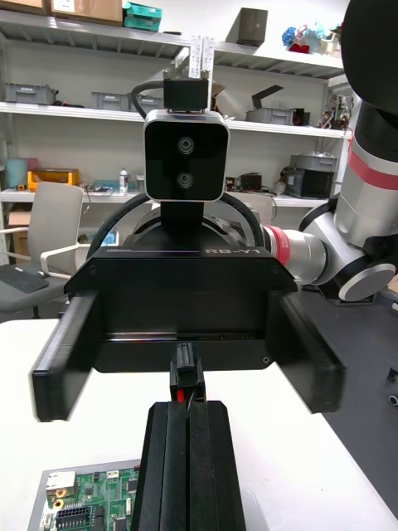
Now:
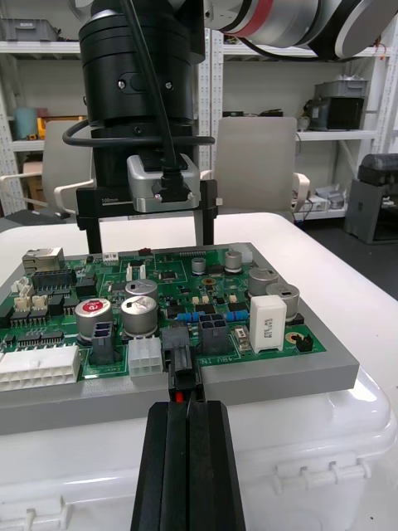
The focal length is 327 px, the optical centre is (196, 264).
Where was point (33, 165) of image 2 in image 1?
[19, 215]
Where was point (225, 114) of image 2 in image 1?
hidden
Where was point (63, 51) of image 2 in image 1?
[59, 114]
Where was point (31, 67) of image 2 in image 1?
[25, 121]
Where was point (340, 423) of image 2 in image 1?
out of view
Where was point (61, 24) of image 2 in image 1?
[59, 87]
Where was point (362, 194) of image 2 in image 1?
hidden
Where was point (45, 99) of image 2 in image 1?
[36, 150]
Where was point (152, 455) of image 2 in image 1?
on the gripper
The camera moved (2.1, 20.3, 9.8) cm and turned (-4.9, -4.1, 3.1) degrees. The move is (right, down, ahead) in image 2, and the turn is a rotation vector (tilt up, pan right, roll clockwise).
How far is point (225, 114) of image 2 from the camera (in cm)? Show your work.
Same point in image 1: hidden, so can't triangulate
Depth by eye ≈ 245.5 cm
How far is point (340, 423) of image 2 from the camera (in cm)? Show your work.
Same point in image 1: out of view, so can't triangulate
Depth by eye ≈ 16.0 cm
